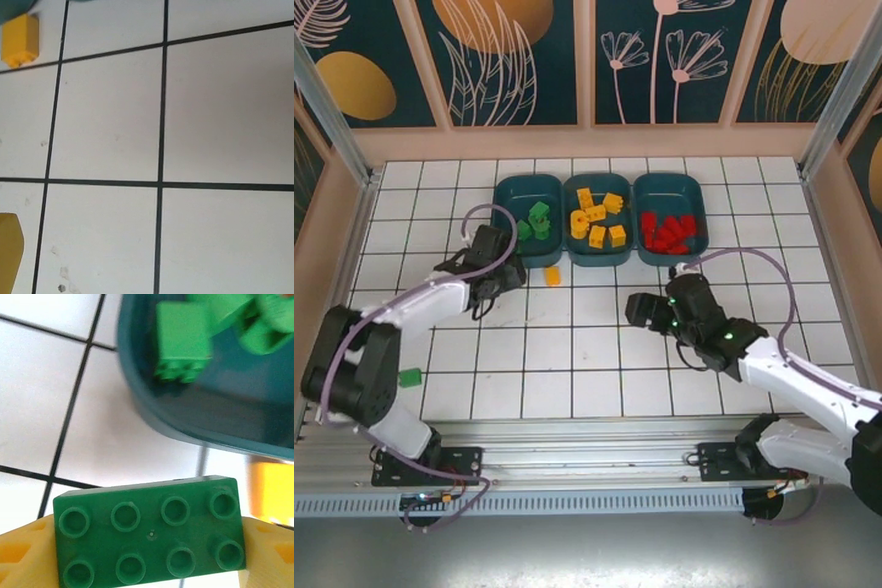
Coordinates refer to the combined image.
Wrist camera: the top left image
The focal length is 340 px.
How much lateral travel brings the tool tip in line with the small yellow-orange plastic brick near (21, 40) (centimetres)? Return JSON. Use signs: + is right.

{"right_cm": -12.3}

